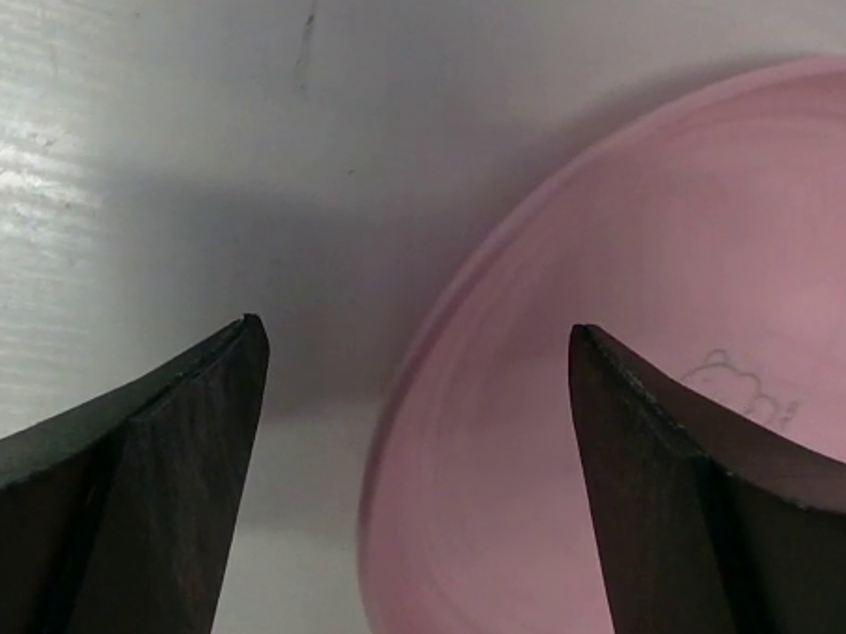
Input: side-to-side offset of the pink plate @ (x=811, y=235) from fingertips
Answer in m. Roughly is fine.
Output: That's 0.10 m to the right.
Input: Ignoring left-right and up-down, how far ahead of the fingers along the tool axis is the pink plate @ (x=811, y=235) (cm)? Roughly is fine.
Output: 4 cm ahead.
